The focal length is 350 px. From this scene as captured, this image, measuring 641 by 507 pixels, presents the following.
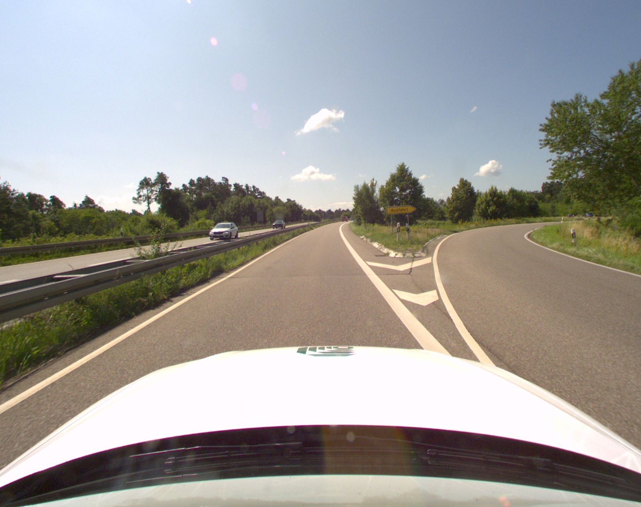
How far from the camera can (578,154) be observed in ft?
104

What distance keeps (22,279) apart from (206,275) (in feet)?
21.0

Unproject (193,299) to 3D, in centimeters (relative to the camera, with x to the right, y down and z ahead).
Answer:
(-256, 89, 710)

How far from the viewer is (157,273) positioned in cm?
749

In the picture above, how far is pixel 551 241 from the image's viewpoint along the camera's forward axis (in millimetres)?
18678

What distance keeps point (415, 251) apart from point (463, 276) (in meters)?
5.11

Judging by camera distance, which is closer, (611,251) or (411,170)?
(611,251)

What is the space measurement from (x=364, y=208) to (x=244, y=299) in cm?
3911

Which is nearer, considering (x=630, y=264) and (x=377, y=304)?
(x=377, y=304)

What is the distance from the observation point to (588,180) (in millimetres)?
35011

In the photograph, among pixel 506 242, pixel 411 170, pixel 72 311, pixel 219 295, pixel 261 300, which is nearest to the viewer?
pixel 72 311

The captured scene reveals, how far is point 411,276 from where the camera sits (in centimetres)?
922

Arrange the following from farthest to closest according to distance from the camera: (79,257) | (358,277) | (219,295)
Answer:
1. (79,257)
2. (358,277)
3. (219,295)

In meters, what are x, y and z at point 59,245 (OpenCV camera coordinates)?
(-13.43, -0.47, 17.82)

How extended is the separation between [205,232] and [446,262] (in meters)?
30.0

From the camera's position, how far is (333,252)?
16172 mm

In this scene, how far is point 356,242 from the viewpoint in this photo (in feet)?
72.8

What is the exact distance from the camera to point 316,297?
6.98 metres

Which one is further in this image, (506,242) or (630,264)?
(506,242)

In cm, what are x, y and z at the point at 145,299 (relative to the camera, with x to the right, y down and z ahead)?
(-317, 81, 637)

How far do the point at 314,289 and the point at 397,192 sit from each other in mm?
27934

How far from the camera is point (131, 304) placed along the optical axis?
6.19 m

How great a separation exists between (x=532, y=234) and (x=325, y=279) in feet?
77.5
